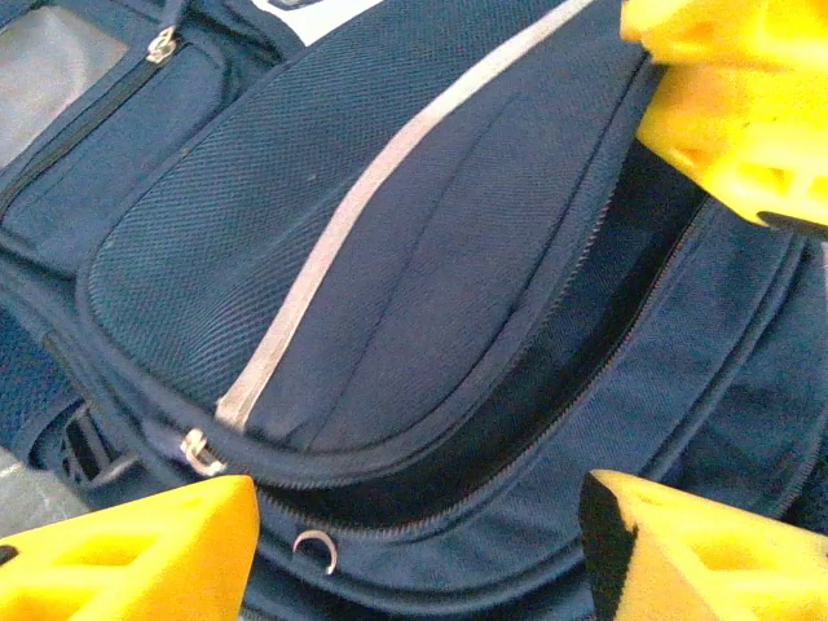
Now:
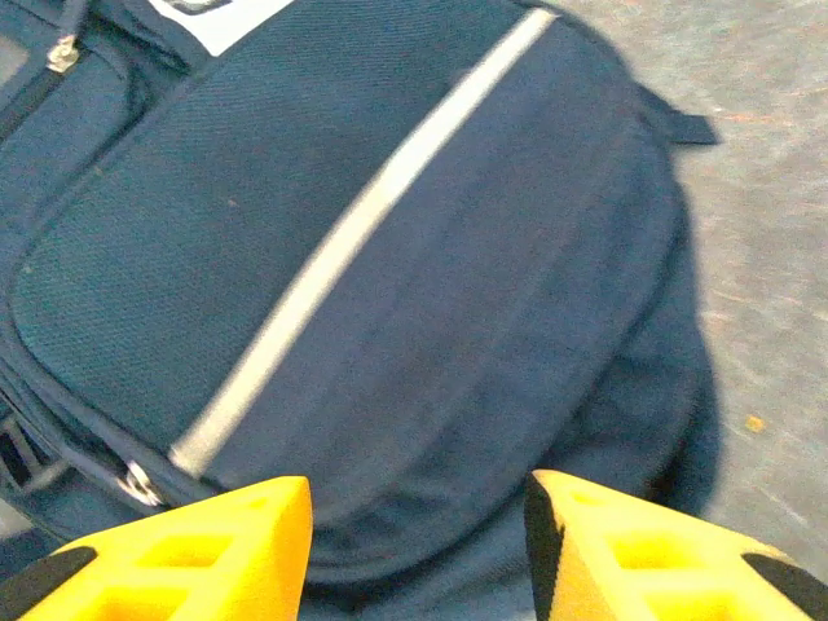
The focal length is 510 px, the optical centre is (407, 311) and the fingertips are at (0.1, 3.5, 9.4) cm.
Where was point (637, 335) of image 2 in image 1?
[755, 362]
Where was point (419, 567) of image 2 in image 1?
[516, 606]
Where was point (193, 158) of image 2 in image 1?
[275, 133]
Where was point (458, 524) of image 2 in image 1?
[564, 559]
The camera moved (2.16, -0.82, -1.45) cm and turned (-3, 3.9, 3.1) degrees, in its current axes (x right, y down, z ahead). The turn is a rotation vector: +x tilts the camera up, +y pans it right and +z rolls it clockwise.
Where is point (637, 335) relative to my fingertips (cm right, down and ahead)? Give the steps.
Same point in image 1: (755, 362)
Lens distortion: small
With the camera's turn undone = (755, 362) rotated by (3, -3.9, -3.1) degrees = (707, 316)
Disparity in x = 707 − 637 = 70 px
Pixels from centre = 707 − 407 = 300 px
Depth = (focal length × move right − pixels from centre × move ahead) / disparity = (510 × 2.16 − 300 × (-1.45)) / 70 = (1101.6 − (-435)) / 70 = 1536.6 / 70 = 22.0 cm
Right of the camera = (x − centre x) × depth / focal length = (637 − 407) × 22.0 / 510 = 9.9 cm
Down from the camera = (y − centre y) × depth / focal length = (335 − 311) × 22.0 / 510 = 1.0 cm
From the fingertips = (right, down, depth) − fingertips = (9.9, 1.0, 22.0) − (0.1, 3.5, 9.4) = (9.8, -2.5, 12.6) cm
Is that point where the fingertips would close? no
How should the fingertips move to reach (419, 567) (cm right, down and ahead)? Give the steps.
Same point in image 1: (516, 606)
Lens distortion: small
With the camera's turn undone = (516, 606) rotated by (3, -3.9, -3.1) degrees = (492, 563)
Disparity in x = 492 − 419 = 73 px
Pixels from centre = 492 − 407 = 85 px
Depth = (focal length × move right − pixels from centre × move ahead) / disparity = (510 × 2.16 − 85 × (-1.45)) / 73 = (1101.6 − (-123.25)) / 73 = 1224.85 / 73 = 16.8 cm
Right of the camera = (x − centre x) × depth / focal length = (419 − 407) × 16.8 / 510 = 0.4 cm
Down from the camera = (y − centre y) × depth / focal length = (567 − 311) × 16.8 / 510 = 8.4 cm
From the fingertips = (right, down, depth) − fingertips = (0.4, 8.4, 16.8) − (0.1, 3.5, 9.4) = (0.3, 4.9, 7.4) cm
Is that point where the fingertips would close? no
